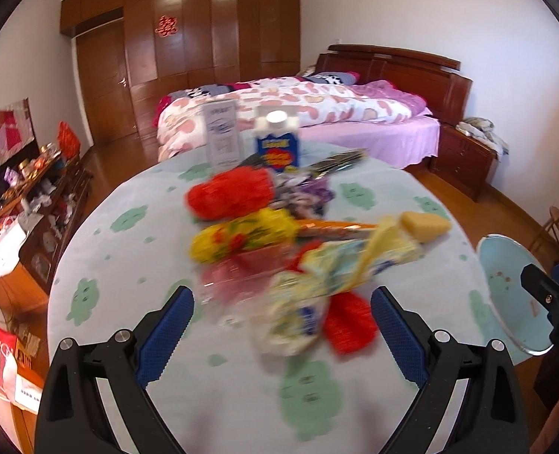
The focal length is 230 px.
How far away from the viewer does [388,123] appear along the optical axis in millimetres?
1203

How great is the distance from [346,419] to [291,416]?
0.037m

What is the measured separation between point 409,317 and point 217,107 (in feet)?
1.118

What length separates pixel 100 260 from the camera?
224 millimetres

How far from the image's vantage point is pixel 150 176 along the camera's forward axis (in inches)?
14.94

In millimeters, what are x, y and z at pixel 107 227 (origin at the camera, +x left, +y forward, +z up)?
(255, 271, -1)

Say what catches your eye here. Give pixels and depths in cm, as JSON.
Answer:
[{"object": "table", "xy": [133, 257], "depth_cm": 23.3}, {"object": "blue carton", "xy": [278, 145], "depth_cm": 35.2}, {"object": "red bag", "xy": [229, 197], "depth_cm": 19.7}, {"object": "yellow wrapper", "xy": [241, 238], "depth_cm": 20.1}, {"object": "white box", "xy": [222, 136], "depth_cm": 33.1}]

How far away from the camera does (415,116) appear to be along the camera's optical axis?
1367mm

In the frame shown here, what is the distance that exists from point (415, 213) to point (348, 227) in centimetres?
8.2

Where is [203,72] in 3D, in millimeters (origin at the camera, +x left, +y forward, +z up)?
(1068, 2548, 2140)

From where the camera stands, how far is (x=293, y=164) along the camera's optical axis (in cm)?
37.3

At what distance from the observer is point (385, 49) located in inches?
66.15

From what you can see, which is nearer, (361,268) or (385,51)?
(361,268)

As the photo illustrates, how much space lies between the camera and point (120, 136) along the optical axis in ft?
9.081

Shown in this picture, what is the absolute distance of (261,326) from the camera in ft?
0.514

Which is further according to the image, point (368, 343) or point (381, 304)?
point (368, 343)

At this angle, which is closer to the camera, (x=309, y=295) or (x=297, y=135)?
(x=309, y=295)
